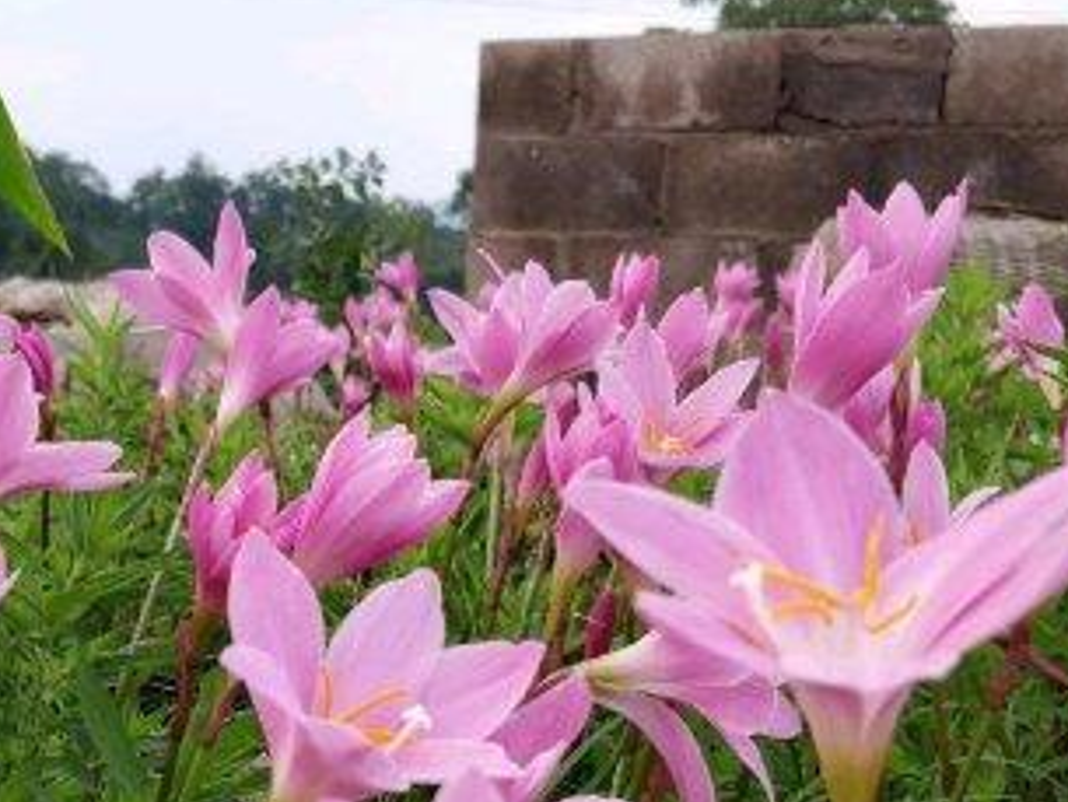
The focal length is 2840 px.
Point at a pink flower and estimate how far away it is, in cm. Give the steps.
Pixel: (849, 579)
Endpoints: (611, 544), (1066, 586)
Span in pixels = √((1066 − 611)² + (586 − 544)²) = 457 px
Physical span ≈ 6.4 cm
Depth = focal length × physical span ÷ span in pixels = 2840 × 6.4 ÷ 457 = 39.8 cm
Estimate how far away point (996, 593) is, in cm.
39.2
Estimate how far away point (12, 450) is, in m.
0.471
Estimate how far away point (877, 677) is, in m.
0.393
